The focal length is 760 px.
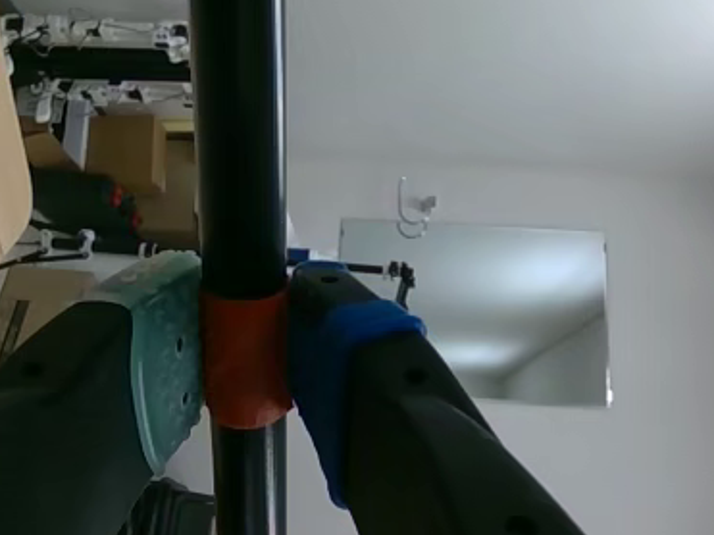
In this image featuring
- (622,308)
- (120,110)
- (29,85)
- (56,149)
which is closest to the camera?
(29,85)

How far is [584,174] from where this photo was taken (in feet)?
9.23

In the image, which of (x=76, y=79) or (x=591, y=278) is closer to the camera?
(x=76, y=79)

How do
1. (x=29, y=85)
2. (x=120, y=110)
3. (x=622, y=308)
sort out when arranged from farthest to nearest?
(x=622, y=308)
(x=120, y=110)
(x=29, y=85)

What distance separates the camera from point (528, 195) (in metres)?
2.81

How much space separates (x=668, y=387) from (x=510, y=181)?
0.91 m

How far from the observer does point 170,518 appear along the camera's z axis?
7.302 feet

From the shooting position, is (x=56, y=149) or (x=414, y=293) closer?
(x=56, y=149)

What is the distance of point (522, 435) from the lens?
2.64m

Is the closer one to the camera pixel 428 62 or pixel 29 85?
pixel 29 85

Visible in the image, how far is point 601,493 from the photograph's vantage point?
2.57m

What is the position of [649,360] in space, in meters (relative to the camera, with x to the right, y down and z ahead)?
(1.010, 0.323, 2.655)

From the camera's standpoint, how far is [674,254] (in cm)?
273.6

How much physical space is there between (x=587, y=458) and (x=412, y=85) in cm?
138.4

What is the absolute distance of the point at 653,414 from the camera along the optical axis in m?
2.61

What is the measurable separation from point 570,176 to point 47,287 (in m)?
1.86

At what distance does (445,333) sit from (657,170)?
37.64 inches

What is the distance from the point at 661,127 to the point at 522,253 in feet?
2.08

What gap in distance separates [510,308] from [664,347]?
53.8cm

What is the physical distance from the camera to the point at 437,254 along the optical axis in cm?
279.0

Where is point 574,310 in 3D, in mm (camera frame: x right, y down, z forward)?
(770, 154, 2720)

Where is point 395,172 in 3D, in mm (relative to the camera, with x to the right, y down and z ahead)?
(142, -359, 2857)

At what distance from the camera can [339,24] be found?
6.688ft
